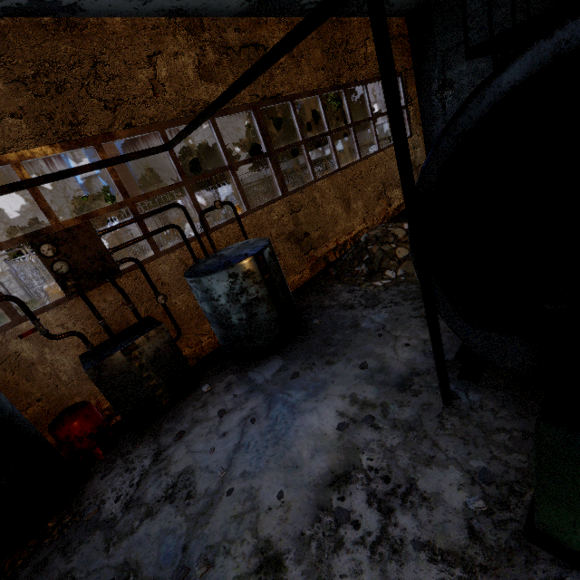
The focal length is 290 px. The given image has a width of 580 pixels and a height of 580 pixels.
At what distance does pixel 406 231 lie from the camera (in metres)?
8.23

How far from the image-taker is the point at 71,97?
16.9 feet

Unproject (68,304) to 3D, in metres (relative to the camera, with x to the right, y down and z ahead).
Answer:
(-4.09, 0.26, 5.36)

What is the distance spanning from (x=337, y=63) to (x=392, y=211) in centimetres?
564

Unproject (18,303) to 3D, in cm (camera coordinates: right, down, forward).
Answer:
(-431, 21, 461)

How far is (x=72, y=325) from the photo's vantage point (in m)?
5.42

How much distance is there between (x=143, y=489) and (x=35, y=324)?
315 centimetres

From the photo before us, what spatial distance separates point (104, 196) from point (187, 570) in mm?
41296

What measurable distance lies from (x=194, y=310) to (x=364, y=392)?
4.37m

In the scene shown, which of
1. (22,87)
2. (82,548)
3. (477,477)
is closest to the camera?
(477,477)

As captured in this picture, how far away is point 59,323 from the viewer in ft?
17.4

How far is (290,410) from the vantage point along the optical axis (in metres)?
4.67

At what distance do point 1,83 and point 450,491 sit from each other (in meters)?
8.33

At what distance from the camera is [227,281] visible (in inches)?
216

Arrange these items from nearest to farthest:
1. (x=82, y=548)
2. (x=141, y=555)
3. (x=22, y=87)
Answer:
(x=141, y=555), (x=82, y=548), (x=22, y=87)

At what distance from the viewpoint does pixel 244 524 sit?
11.0ft

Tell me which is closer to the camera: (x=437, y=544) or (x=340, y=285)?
(x=437, y=544)

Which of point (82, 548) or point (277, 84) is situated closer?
point (82, 548)

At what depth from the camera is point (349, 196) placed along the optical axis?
10.3 m

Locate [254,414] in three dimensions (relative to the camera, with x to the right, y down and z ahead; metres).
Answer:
(-0.60, 2.09, 4.86)

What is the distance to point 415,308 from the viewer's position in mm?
5941

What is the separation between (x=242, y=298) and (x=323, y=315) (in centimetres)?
221

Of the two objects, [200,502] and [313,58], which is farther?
[313,58]
